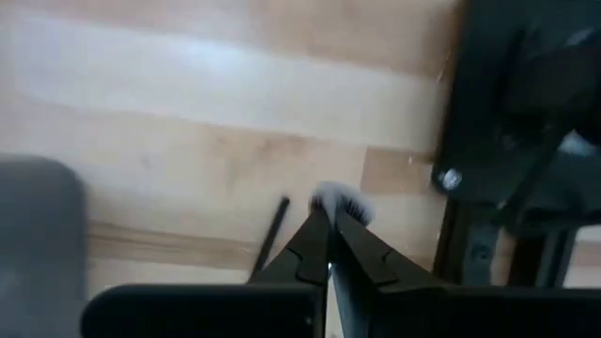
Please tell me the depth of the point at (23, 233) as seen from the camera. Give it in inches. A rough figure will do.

7 inches, roughly.

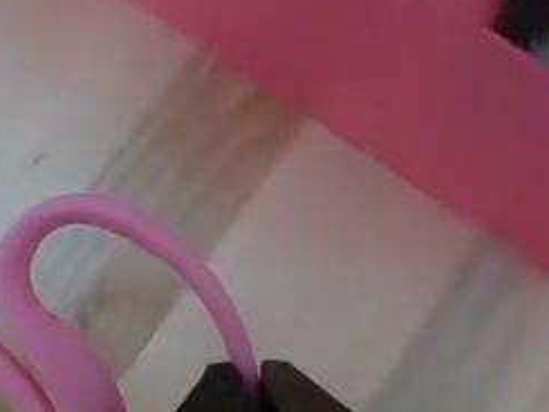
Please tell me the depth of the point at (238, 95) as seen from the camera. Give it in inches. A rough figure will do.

6 inches, roughly.

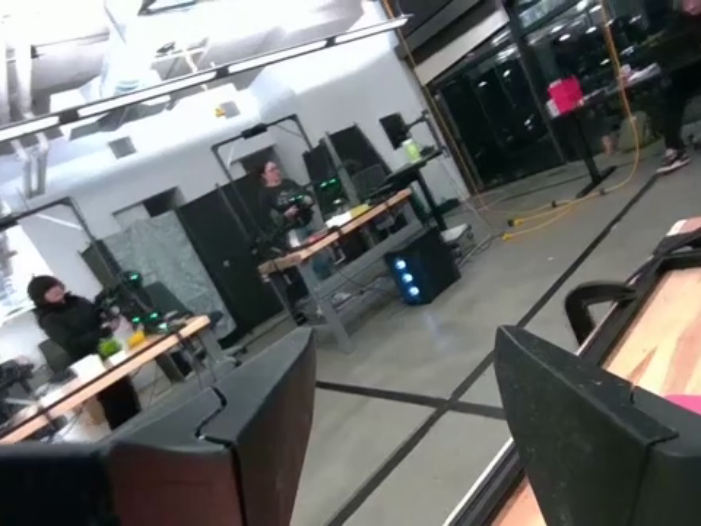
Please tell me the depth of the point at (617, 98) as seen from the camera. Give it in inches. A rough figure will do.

139 inches, roughly.

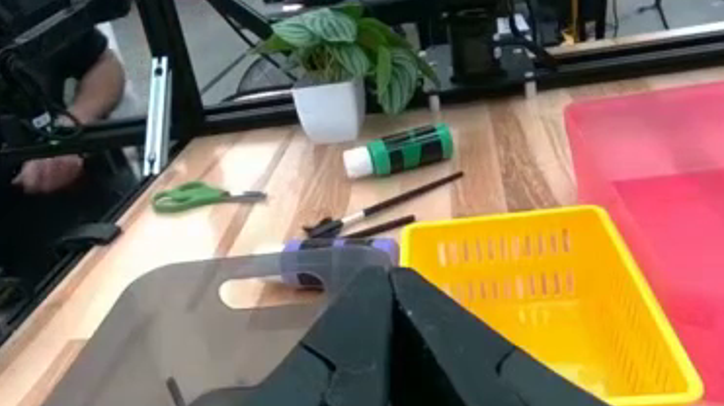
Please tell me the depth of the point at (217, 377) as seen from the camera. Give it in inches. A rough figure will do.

14 inches, roughly.

